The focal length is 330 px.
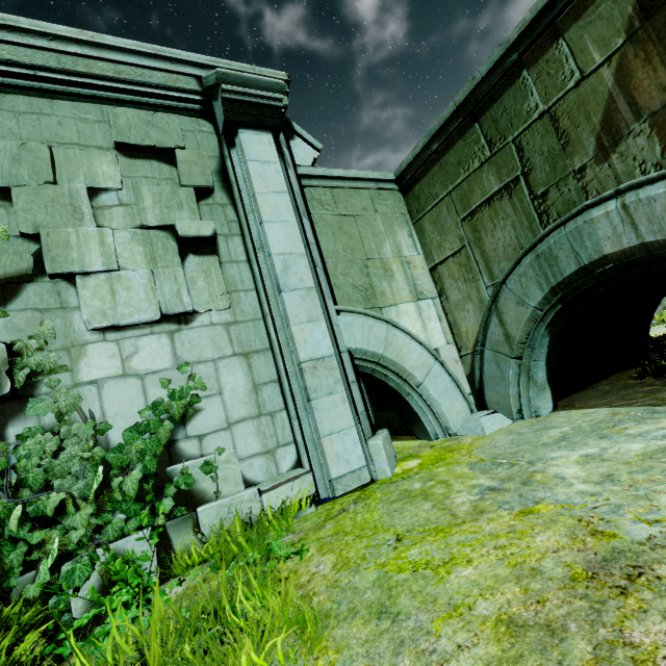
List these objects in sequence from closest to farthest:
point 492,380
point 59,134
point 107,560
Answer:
point 107,560 → point 59,134 → point 492,380

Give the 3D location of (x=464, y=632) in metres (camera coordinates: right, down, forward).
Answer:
(0.60, 1.35, 1.51)

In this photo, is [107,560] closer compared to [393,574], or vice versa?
[393,574]

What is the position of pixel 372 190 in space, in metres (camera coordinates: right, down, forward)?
(0.72, -2.63, 6.16)

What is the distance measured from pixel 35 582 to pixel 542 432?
5.24 m

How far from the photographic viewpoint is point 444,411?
527 cm

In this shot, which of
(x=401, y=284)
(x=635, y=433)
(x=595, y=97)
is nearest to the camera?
(x=635, y=433)

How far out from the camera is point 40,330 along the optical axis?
3270 millimetres

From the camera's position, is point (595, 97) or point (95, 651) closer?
point (95, 651)

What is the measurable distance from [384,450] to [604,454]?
2166mm

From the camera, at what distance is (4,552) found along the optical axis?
271 centimetres

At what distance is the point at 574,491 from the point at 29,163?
602cm

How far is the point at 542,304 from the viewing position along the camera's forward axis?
439cm

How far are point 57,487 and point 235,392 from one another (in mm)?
1745

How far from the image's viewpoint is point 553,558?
1.83m

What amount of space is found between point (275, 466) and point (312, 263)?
2635mm

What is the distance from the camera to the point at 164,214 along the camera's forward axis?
4.02m

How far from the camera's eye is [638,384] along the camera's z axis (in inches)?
201

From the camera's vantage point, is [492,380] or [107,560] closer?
[107,560]

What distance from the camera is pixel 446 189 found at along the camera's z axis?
5543mm

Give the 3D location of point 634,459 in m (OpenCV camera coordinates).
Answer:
(2.44, 1.03, 2.70)

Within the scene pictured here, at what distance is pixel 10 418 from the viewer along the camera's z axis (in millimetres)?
3035

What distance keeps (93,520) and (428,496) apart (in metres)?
3.03
